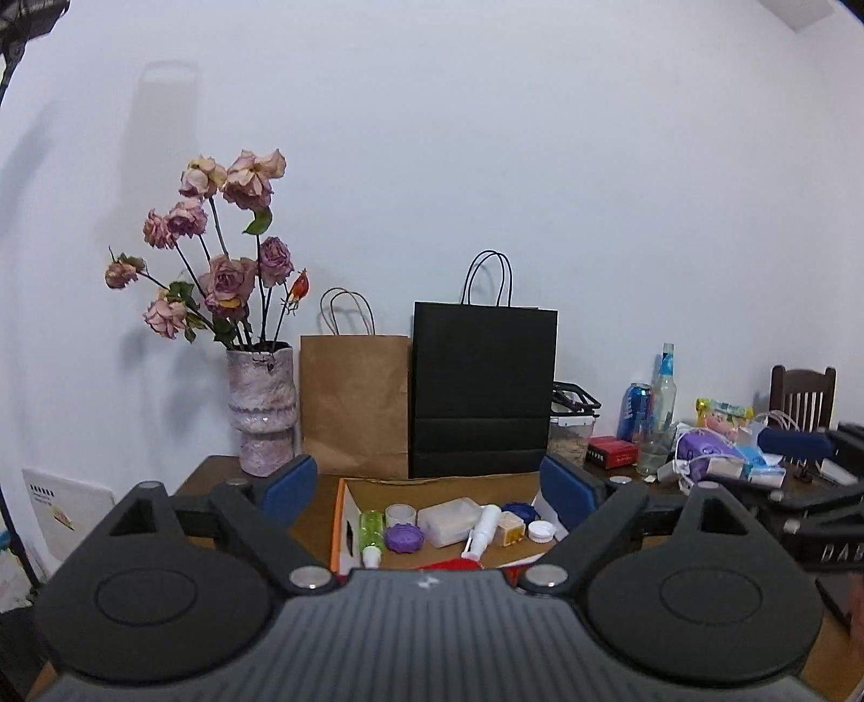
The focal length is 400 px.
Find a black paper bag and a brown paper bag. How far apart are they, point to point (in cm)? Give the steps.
Black paper bag: at (481, 364), depth: about 69.8 cm
Brown paper bag: at (352, 378), depth: about 72.5 cm
Gap across the image: about 23.2 cm
Depth gap = 72.5 - 69.8 = 2.7 cm
Distance = sqrt(gap across the image^2 + depth gap^2) = sqrt(23.2^2 + 2.7^2) = 23.4 cm
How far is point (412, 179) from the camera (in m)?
0.729
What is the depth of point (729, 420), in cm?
82.9
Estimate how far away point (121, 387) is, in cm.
72.5
